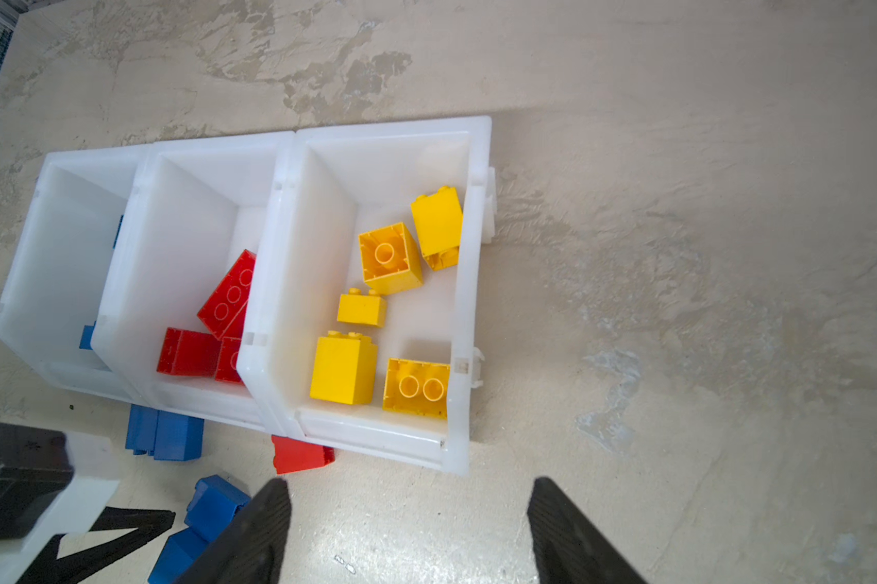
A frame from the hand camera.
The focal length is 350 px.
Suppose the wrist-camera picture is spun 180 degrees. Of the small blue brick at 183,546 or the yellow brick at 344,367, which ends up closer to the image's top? the small blue brick
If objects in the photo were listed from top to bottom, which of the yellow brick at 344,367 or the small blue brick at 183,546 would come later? the small blue brick
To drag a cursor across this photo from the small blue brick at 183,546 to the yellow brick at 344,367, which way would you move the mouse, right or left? right
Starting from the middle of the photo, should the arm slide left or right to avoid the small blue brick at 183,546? right
